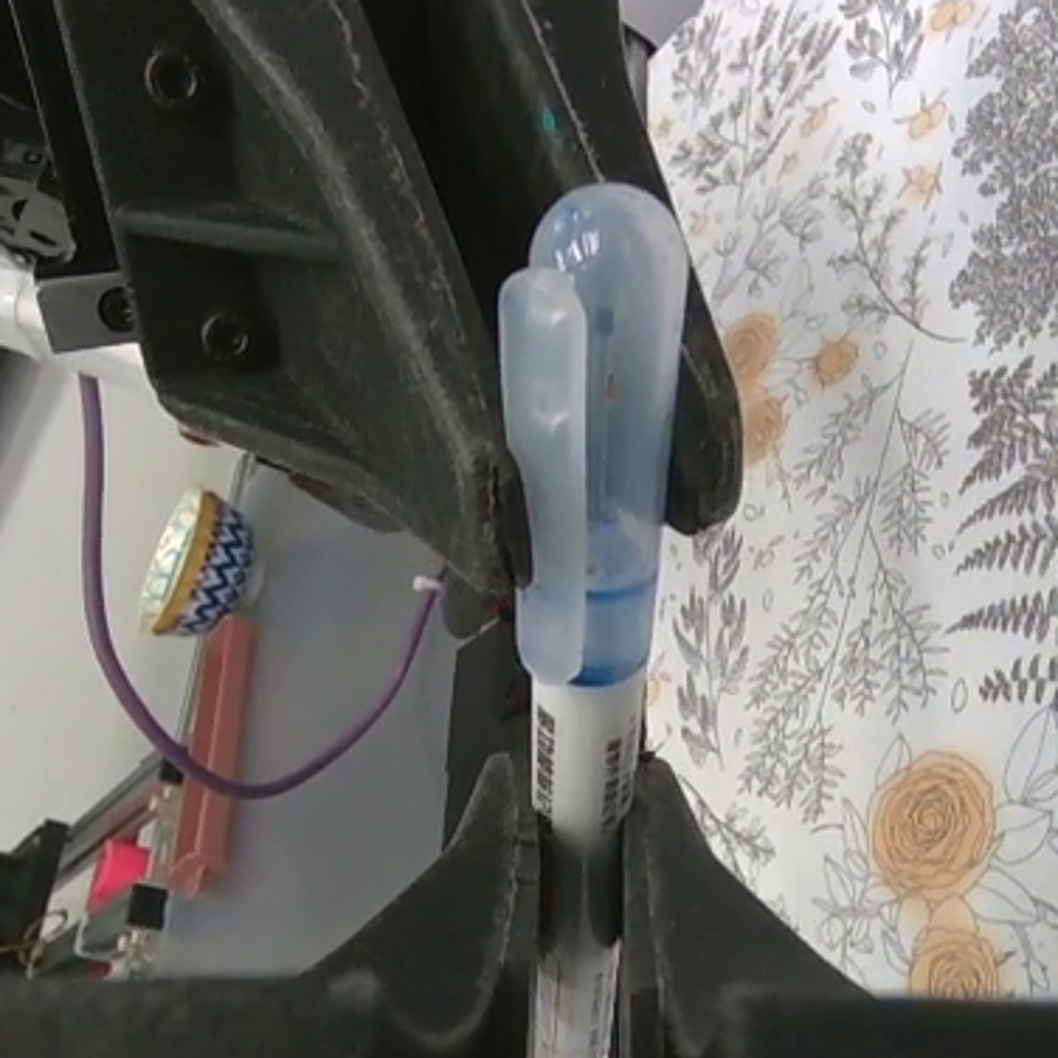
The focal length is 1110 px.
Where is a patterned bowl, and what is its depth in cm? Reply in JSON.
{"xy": [201, 578], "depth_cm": 79.4}
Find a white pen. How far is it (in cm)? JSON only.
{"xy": [589, 316], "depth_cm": 8.2}
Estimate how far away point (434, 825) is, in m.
0.506
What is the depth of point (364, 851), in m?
0.558
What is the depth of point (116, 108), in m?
0.125
